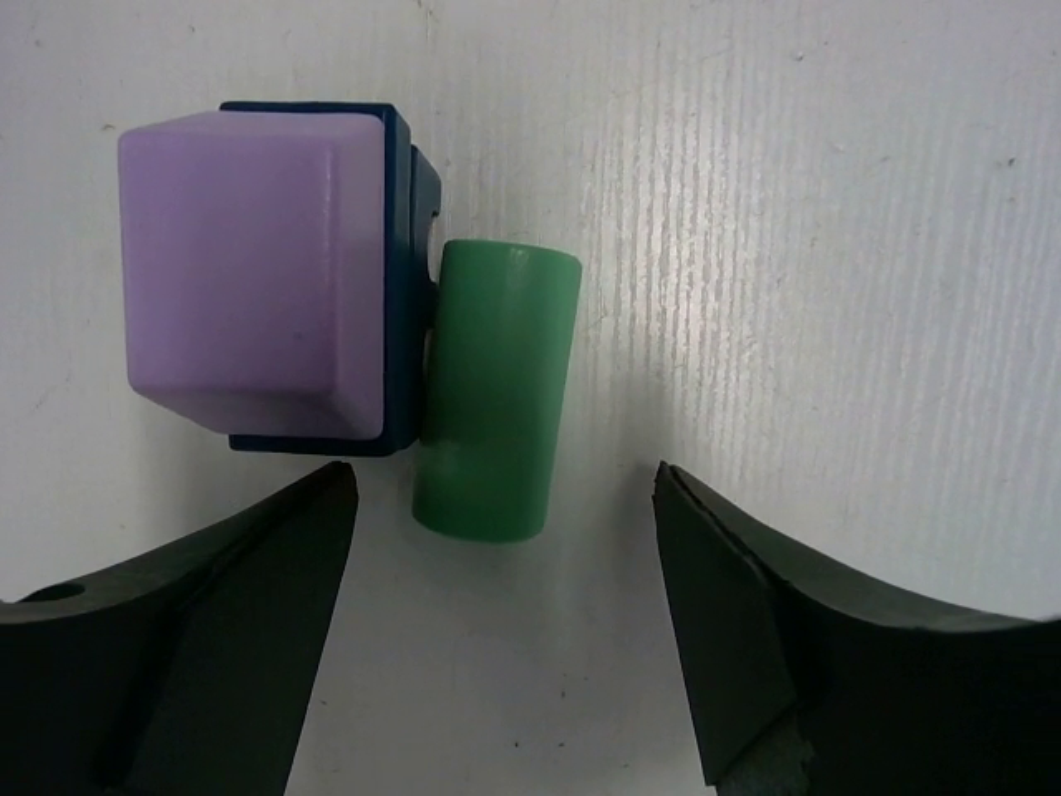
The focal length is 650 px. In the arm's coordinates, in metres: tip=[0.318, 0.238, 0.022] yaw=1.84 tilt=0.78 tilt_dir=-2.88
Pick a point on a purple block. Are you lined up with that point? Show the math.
Purple block: pixel (252, 211)
Where the gripper would land, going straight down: (503, 480)
Gap right in the picture ≈ -0.030 m
Gap up in the picture ≈ 0.049 m
Picture right, in the arm's axes = (cos(yaw), sin(yaw)) = (cos(1.84), sin(1.84)) = (-0.266, 0.964)
Picture up, in the arm's axes = (-sin(yaw), cos(yaw)) = (-0.964, -0.266)
Move = gap right · picture right + gap up · picture up = -0.030 · (-0.266, 0.964) + 0.049 · (-0.964, -0.266) = (-0.039, -0.042) m
Goal = tip + move = (0.318, 0.238) + (-0.039, -0.042) = (0.279, 0.196) m
Distance to move = √((-0.039)² + (-0.042)²) = 0.057 m
Lined up (within 0.02 m)? 0.057 ≥ 0.02, so no
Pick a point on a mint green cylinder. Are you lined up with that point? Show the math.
Mint green cylinder: pixel (499, 355)
Where the gripper would land, going straight down: (503, 480)
Gap right in the picture ≈ 0.000 m
Gap up in the picture ≈ 0.029 m
Picture right, in the arm's axes = (cos(yaw), sin(yaw)) = (cos(1.84), sin(1.84)) = (-0.266, 0.964)
Picture up, in the arm's axes = (-sin(yaw), cos(yaw)) = (-0.964, -0.266)
Move = gap right · picture right + gap up · picture up = 0.000 · (-0.266, 0.964) + 0.029 · (-0.964, -0.266) = (-0.028, -0.008) m
Goal = tip + move = (0.318, 0.238) + (-0.028, -0.008) = (0.290, 0.230) m
Distance to move = √((-0.028)² + (-0.008)²) = 0.029 m
Lined up (within 0.02 m)? 0.029 ≥ 0.02, so no
